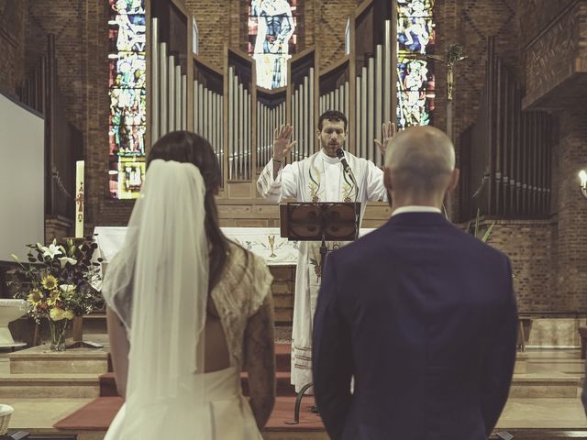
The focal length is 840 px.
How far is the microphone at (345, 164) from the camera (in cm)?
463.5
